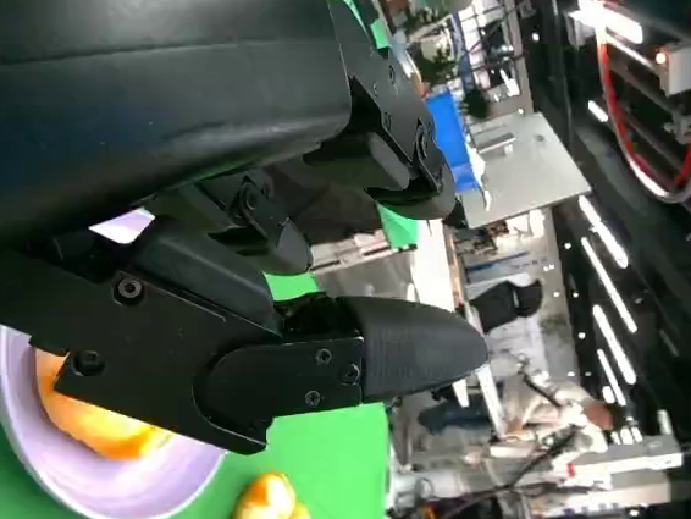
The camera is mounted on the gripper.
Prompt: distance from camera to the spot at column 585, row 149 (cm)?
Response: Estimated at 592.0 cm.

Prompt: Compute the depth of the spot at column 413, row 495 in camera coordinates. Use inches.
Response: The camera is 104.7 in from the spot at column 413, row 495.

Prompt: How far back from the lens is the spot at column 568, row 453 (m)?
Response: Roughly 2.340 m from the viewpoint.

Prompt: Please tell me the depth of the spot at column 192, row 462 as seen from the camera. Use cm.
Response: I'd say 33.2 cm.

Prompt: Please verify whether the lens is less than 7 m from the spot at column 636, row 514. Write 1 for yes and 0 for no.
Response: 1

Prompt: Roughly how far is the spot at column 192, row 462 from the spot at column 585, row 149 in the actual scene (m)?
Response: Roughly 6.579 m.

